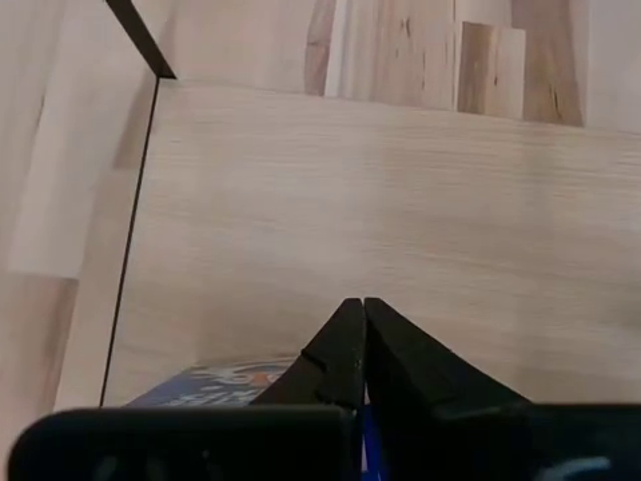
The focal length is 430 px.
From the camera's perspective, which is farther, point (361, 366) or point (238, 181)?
point (238, 181)

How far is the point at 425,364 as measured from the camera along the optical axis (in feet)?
0.230

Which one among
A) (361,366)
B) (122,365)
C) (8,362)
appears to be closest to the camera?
(361,366)

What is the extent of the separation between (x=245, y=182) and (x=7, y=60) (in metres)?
0.191

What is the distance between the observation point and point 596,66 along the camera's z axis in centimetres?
29.1

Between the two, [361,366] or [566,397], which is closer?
[361,366]

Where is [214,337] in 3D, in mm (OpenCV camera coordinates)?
(-52, 48, 215)

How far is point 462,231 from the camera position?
0.226 meters

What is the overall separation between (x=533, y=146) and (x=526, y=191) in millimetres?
26

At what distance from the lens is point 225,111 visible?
23.1 cm

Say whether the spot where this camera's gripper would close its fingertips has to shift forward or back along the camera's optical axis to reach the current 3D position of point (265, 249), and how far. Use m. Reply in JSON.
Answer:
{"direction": "forward", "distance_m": 0.113}

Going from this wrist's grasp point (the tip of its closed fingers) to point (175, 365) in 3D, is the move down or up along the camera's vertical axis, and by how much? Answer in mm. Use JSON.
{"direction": "down", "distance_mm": 43}

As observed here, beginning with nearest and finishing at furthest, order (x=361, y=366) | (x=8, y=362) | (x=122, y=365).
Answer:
(x=361, y=366) < (x=122, y=365) < (x=8, y=362)

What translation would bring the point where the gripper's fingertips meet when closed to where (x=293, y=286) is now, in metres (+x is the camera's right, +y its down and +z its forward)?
(-0.026, 0.005, 0.111)

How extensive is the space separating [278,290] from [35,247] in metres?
0.160

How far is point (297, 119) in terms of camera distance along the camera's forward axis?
9.10 inches

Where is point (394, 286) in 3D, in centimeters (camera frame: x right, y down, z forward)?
(3.8, 2.4, 22.1)

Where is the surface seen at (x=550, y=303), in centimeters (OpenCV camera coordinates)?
(11.9, 3.3, 22.2)

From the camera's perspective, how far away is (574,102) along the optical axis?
28.7 centimetres

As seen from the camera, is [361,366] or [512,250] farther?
[512,250]

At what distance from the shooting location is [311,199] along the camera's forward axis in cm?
22.6

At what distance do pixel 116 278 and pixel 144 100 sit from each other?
0.375ft

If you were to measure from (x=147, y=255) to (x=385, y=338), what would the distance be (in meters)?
0.171

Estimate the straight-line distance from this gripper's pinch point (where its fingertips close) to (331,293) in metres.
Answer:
0.112

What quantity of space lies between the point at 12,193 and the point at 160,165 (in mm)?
115

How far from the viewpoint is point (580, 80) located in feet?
0.949

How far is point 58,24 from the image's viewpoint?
0.932ft
